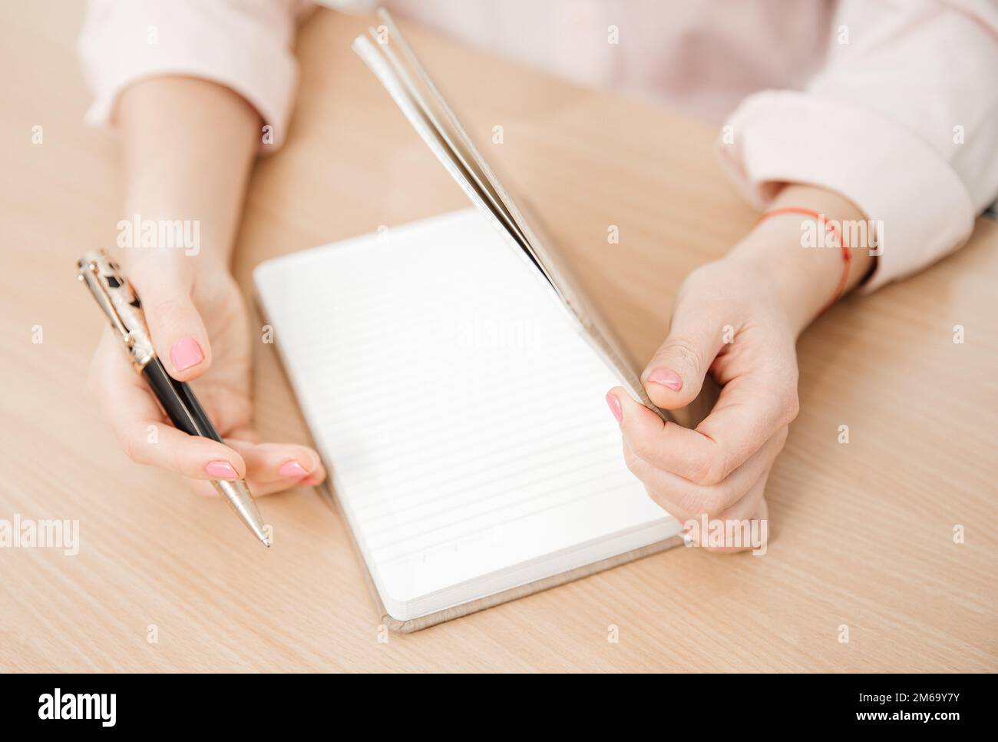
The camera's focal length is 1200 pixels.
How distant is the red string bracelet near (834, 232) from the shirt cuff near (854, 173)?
30 mm.
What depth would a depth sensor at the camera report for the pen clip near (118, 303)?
487 mm.
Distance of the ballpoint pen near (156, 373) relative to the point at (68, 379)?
81 mm.
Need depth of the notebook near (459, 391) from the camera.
498 mm.
